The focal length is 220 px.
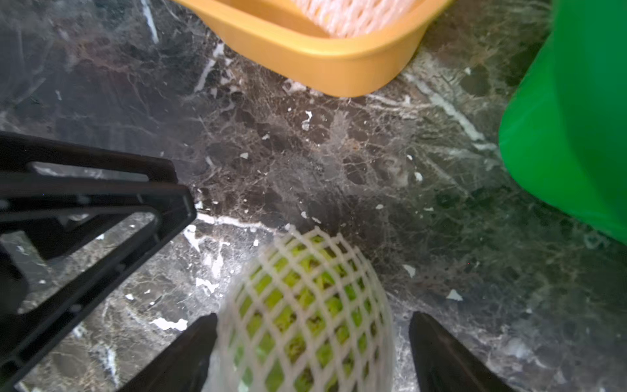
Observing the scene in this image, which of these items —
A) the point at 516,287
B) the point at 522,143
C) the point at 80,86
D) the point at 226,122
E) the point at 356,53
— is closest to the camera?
the point at 356,53

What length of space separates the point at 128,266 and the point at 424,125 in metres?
0.162

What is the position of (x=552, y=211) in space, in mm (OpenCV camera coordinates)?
(135, 5, 122)

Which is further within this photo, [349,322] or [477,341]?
[477,341]

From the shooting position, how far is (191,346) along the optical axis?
76 millimetres

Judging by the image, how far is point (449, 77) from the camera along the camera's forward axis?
0.133m

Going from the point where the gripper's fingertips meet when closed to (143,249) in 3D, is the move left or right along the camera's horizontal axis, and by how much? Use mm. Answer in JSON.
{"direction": "left", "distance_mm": 63}

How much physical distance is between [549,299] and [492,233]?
1.71 inches

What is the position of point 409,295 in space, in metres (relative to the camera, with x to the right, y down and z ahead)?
(0.062, 0.055, 0.137)

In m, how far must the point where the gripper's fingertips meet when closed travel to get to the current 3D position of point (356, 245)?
0.061

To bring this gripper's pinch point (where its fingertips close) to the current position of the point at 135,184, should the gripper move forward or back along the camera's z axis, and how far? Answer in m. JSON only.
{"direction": "back", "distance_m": 0.018}

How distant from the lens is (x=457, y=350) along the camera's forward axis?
7.0 centimetres

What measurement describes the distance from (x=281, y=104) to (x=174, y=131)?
0.088 m

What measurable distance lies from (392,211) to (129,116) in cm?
21.8

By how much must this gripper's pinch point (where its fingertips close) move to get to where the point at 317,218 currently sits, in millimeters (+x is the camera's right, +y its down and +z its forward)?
(4, -40, 54)

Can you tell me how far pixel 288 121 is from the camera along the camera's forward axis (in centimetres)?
15.4

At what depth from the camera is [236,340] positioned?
0.279 ft

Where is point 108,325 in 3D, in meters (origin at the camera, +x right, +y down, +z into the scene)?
(-0.169, 0.096, 0.183)

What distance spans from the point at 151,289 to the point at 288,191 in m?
0.134

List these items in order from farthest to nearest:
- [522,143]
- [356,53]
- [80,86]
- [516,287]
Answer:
[80,86] > [516,287] > [522,143] > [356,53]

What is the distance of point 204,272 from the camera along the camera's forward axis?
6.50 inches

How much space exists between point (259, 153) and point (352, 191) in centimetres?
7.0

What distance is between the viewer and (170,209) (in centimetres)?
8.6

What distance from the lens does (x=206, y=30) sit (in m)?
0.167

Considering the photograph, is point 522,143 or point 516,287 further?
point 516,287

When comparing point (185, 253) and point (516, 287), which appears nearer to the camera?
point (516, 287)

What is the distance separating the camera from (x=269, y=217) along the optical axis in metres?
0.156
